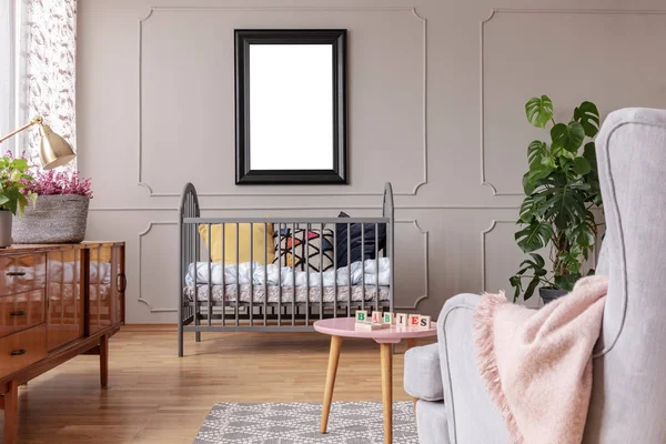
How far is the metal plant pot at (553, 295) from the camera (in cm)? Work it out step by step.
Edge pixels: (542, 302), (567, 291)
Physical span ≈ 15.8 cm
Span in pixels = √((567 - 542)² + (302 - 291)²) = 27 px
Focal length ≈ 670 px
Depth = focal length × physical span / span in pixels = 670 × 15.8 / 27 = 392.1 cm
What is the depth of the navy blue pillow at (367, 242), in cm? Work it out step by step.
Edge pixels: (336, 245), (386, 245)
Physical span ≈ 28.2 cm
Span in pixels = 386 - 336 = 50 px
Depth = focal length × physical span / span in pixels = 670 × 28.2 / 50 = 377.9 cm
